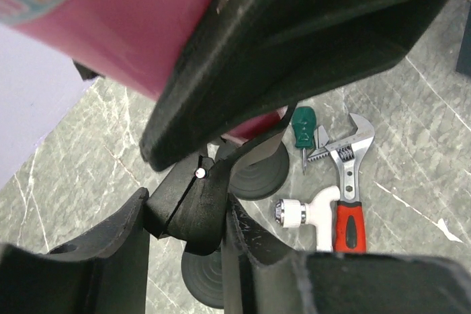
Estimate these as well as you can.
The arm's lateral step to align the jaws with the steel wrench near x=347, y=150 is 0.20 m to the right.
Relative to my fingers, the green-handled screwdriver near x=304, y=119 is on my right.
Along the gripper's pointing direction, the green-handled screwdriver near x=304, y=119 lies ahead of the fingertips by 0.22 m.
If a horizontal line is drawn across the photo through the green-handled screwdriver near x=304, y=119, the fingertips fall below it.
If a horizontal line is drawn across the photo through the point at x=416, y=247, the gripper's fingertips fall above it.
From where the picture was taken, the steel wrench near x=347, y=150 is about 0.39 m away.
